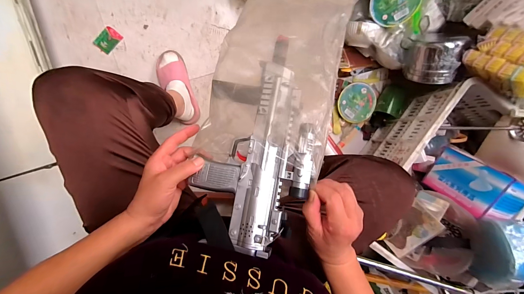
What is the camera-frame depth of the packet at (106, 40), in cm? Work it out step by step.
Edge pixels: (116, 30), (99, 49)
Physical span across the line of sight ≈ 8.4 cm
Apparent span = √((116 − 99)² + (49 − 30)²) = 25 px
Focal length ≈ 240 px
Distance from the camera = focal length × physical span ÷ apparent span = 240 × 8.4 ÷ 25 = 80.6 cm
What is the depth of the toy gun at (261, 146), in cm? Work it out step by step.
Edge pixels: (287, 38), (234, 248)
Physical span across the line of sight ≈ 30.7 cm
Apparent span = √((287 − 234)² + (248 − 38)²) = 217 px
Distance from the camera = focal length × physical span ÷ apparent span = 240 × 30.7 ÷ 217 = 34.0 cm
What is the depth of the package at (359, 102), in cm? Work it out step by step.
Edge pixels: (357, 82), (357, 123)
Physical span across the line of sight ≈ 14.6 cm
Apparent span = 123 − 82 = 41 px
Distance from the camera = focal length × physical span ÷ apparent span = 240 × 14.6 ÷ 41 = 85.5 cm
